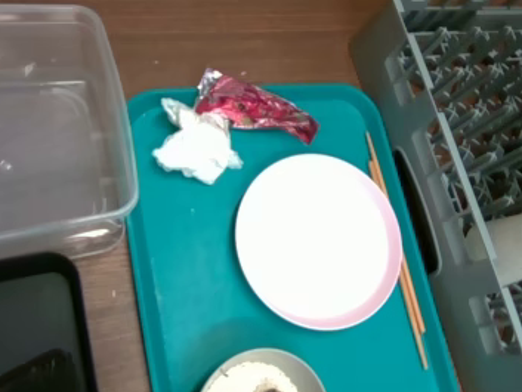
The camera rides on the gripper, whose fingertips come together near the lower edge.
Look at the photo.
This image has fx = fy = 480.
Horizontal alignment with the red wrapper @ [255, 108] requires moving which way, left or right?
Easy: left.
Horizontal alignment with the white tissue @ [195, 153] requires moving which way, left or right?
Easy: left.
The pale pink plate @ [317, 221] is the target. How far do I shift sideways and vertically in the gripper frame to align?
Shift 0.007 meters to the right and 0.174 meters down.
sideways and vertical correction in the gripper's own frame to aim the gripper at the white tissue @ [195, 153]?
The alignment correction needed for the white tissue @ [195, 153] in gripper coordinates is 0.112 meters to the left and 0.089 meters down.
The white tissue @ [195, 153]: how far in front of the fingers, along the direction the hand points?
Around 0.374 meters to go.
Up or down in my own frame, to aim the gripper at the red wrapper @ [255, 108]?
In gripper coordinates, pointing straight at the red wrapper @ [255, 108] requires the gripper to move down.
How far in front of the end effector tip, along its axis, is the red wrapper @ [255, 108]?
About 0.435 meters.
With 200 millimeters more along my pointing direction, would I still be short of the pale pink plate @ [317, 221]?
Yes
